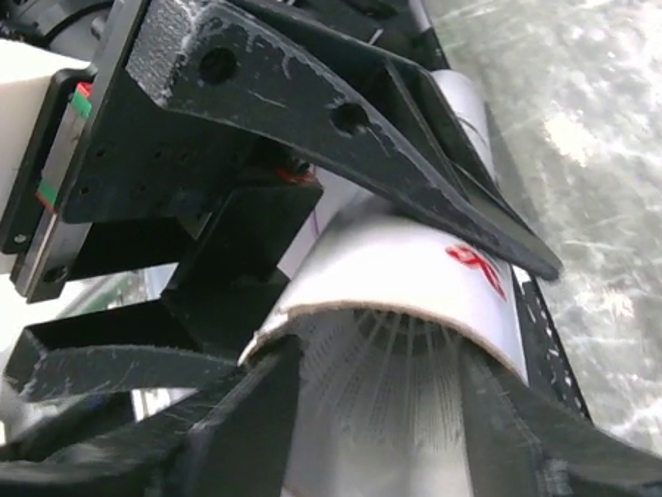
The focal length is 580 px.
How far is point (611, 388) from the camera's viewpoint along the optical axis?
0.380 m

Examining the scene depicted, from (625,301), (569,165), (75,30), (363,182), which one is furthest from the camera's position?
(569,165)

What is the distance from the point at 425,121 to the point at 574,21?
32.1 cm

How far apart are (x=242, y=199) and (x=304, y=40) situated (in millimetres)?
55

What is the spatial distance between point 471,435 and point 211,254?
0.342 ft

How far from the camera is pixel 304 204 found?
205mm

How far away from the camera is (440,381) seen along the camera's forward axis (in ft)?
0.583

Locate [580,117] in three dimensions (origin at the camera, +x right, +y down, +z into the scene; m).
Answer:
(0.186, -0.098, 0.419)

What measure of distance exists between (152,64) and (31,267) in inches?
2.63

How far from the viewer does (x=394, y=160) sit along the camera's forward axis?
14.3cm

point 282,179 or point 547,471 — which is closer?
point 547,471

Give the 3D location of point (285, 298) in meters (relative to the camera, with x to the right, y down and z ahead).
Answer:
(-0.011, 0.012, 0.140)

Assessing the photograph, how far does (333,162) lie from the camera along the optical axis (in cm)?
14.0

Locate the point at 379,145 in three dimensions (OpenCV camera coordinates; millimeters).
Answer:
(12, -25, 141)

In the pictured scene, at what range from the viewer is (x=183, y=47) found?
112 millimetres

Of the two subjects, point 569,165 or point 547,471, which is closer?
point 547,471

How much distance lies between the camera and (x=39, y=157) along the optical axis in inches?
5.35

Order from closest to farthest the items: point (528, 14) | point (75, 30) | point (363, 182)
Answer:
point (363, 182)
point (75, 30)
point (528, 14)

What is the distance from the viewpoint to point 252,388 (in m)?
0.107

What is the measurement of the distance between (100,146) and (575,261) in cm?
35.9

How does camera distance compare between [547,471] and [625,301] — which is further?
[625,301]

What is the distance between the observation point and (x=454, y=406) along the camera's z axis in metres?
0.170

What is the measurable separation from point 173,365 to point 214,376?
0.015 m
